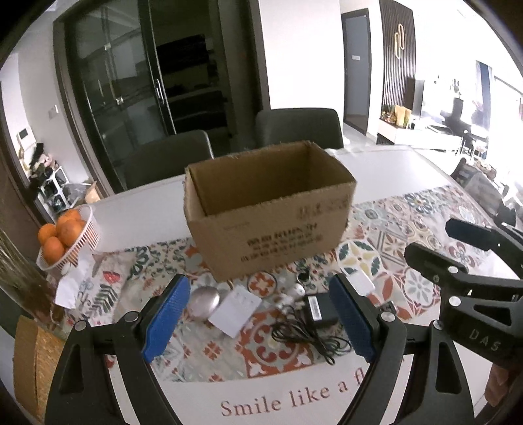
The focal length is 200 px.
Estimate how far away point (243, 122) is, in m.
1.501
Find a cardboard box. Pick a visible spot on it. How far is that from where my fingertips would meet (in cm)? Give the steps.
Where the fingertips would meet: at (258, 274), depth ≈ 13.1 cm
Cardboard box: at (265, 208), depth ≈ 23.5 cm
Ahead = object depth - fingertip depth = 23.5 - 13.1 = 10.4 cm
Right of the fingertips ≈ 0.8 cm
Down from the fingertips ≈ -5.1 cm
Distance = √(ahead² + right² + down²) = √(10.4² + 0.8² + (-5.1)²) = 11.6 cm
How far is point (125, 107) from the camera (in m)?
1.086
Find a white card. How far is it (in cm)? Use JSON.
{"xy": [238, 306], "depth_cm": 28.0}
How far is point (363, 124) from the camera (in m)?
2.654
